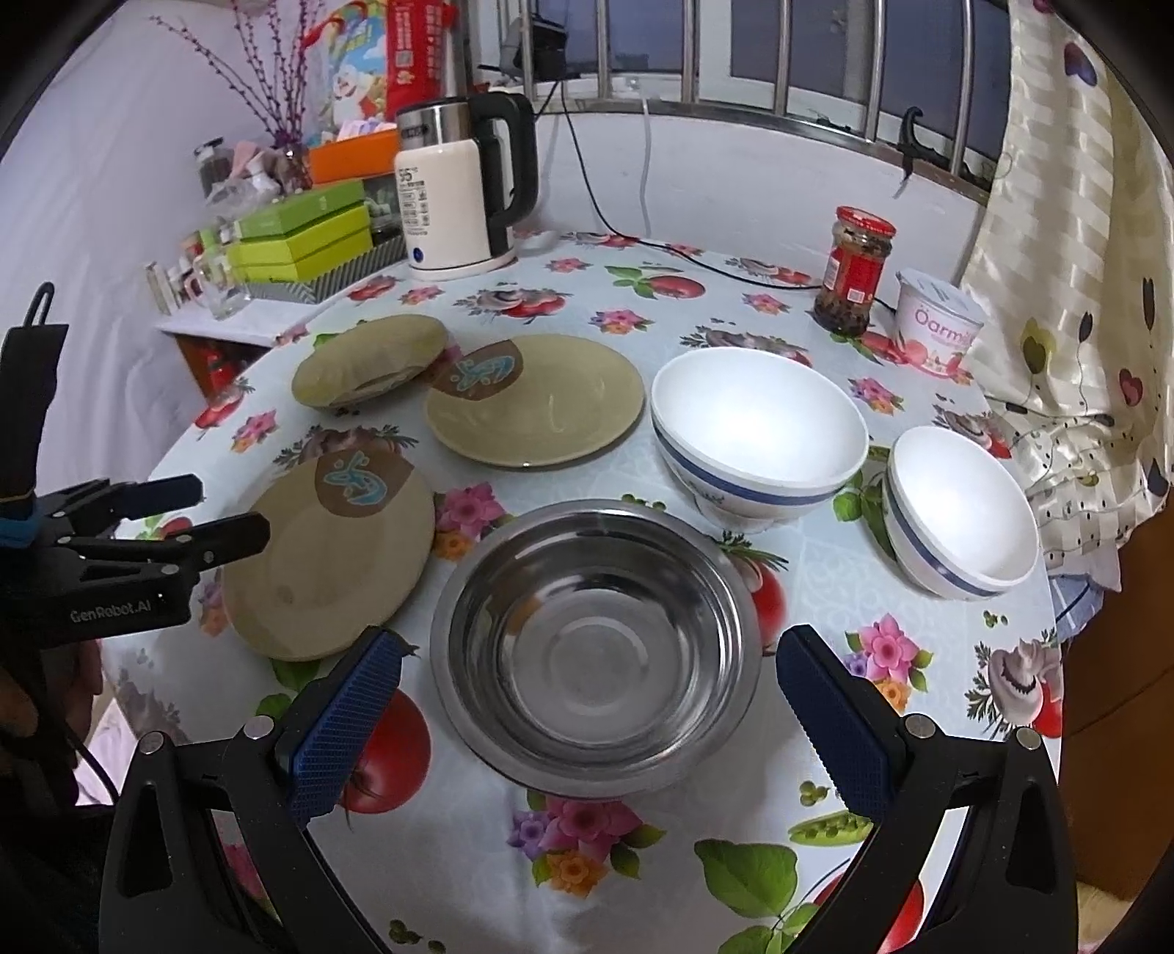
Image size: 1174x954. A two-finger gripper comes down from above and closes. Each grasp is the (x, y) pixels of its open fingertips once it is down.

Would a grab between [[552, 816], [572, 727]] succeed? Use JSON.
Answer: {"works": true}

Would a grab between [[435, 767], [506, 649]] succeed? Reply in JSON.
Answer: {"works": false, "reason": "slips"}

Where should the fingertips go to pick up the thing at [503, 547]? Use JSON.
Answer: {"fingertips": [[406, 653], [563, 658]]}

